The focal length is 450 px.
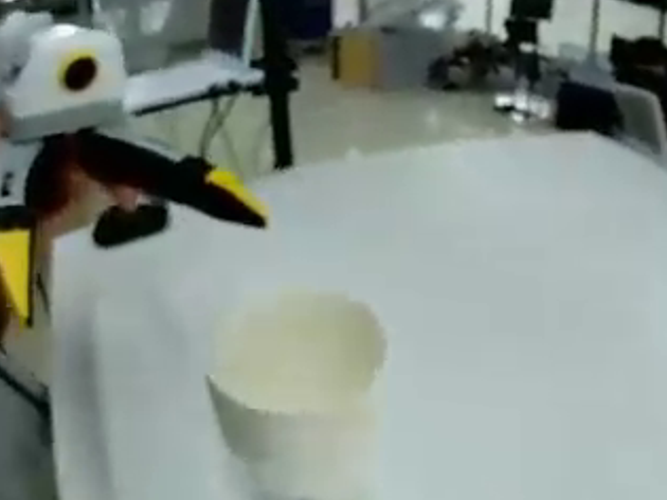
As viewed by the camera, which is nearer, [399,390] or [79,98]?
[79,98]

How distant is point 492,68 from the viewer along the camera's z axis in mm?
4879

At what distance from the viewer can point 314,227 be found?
50.0 cm

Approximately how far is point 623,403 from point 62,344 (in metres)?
0.466

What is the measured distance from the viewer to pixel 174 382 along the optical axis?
299 mm

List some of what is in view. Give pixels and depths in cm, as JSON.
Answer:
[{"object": "paper cups", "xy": [297, 373], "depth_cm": 18.6}, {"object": "table", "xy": [657, 384], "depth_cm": 28.9}]

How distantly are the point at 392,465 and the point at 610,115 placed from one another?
13.708 feet

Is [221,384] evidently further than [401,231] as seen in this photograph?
No

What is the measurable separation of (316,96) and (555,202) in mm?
4645

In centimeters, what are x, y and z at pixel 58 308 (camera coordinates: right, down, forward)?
(-27.3, 4.6, 38.6)

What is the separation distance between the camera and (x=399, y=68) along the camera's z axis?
4969 millimetres

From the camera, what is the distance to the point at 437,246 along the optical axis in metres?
0.463

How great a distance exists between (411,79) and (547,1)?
1900 millimetres

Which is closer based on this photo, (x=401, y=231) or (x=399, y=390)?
(x=399, y=390)

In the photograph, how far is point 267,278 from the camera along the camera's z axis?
41.3 cm

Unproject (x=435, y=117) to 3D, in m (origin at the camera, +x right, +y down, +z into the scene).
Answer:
(0.990, -1.326, 4.227)

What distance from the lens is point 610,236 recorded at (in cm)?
50.9

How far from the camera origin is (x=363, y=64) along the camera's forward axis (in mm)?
4956
